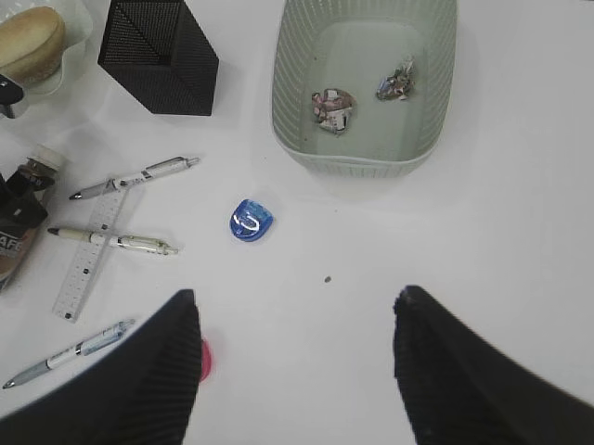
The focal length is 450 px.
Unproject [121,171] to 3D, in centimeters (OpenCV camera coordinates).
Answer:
(-20.0, -3.7, 51.4)

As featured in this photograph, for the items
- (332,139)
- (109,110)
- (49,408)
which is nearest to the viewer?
(49,408)

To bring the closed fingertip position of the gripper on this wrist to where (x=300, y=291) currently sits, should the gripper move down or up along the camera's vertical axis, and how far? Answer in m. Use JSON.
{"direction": "down", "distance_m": 0.062}

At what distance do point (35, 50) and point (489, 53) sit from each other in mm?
492

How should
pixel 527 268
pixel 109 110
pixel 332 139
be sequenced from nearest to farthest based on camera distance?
pixel 527 268
pixel 332 139
pixel 109 110

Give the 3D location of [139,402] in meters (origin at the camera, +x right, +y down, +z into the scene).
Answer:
(-0.027, 0.033, 0.077)

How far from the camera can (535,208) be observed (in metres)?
0.440

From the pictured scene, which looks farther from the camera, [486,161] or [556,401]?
[486,161]

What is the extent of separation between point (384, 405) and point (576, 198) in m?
0.266

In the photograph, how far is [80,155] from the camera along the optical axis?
52.7 centimetres

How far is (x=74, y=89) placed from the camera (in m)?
0.549

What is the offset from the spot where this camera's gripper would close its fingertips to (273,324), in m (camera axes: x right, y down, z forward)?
(-0.024, 0.094, 0.330)

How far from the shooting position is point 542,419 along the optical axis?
6.4 centimetres

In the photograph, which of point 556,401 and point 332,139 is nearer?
point 556,401

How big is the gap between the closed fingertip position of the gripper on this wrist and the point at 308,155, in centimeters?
27.3

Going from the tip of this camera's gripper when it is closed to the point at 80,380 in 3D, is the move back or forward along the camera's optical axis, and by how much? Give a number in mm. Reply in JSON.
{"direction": "back", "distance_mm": 44}

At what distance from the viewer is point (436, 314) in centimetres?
9.9

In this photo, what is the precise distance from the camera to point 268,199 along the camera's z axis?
1.580 feet

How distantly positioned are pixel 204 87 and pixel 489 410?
1.541 ft

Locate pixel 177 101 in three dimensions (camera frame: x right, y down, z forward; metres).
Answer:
(-0.128, -0.110, 0.484)

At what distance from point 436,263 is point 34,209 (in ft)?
1.338

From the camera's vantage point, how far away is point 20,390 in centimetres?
47.4

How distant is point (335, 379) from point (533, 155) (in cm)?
29.1

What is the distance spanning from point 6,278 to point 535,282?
526 mm

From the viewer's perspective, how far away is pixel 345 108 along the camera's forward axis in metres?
0.466

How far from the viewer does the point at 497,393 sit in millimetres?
72
